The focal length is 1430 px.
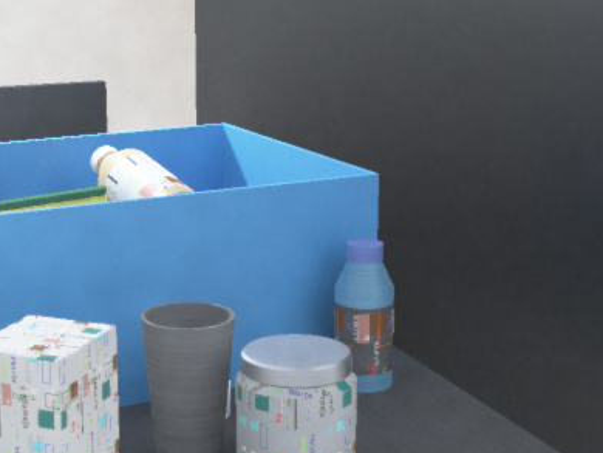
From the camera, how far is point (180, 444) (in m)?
1.020

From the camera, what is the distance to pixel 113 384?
929mm

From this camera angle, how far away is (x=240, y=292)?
118.8 centimetres

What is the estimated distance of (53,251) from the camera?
3.606ft

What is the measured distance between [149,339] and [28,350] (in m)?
0.147

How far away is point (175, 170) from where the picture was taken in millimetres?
1463

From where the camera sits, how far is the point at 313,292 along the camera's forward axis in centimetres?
122.2

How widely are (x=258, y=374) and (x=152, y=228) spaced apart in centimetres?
22.0

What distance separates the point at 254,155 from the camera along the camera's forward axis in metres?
1.421

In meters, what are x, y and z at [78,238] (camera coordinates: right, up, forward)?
(-0.173, -0.009, 1.107)

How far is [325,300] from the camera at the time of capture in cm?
123.0

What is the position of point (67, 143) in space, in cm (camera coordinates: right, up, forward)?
(-23.0, 8.2, 139.9)

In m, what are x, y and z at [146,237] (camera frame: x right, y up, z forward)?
(-0.123, -0.008, 1.135)

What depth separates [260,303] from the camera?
1200 mm
